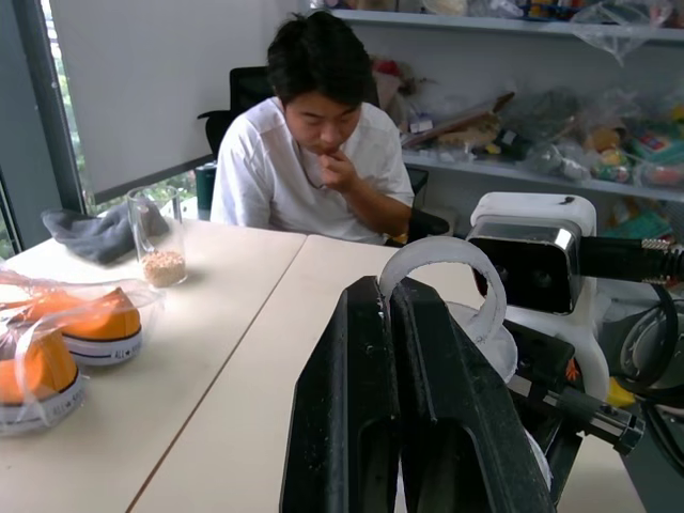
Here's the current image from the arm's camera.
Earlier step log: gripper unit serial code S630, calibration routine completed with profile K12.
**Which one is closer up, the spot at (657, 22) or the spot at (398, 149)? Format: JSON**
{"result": "spot at (398, 149)"}

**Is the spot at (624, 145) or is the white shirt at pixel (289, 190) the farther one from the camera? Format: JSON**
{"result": "spot at (624, 145)"}

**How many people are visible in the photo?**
There is one person visible.

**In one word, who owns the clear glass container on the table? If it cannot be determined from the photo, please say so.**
Unknown

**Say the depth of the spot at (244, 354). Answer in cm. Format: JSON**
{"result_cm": 44.8}

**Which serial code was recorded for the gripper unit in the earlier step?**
Serial code S630

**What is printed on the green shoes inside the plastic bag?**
The shoe-like items are orange, not green.

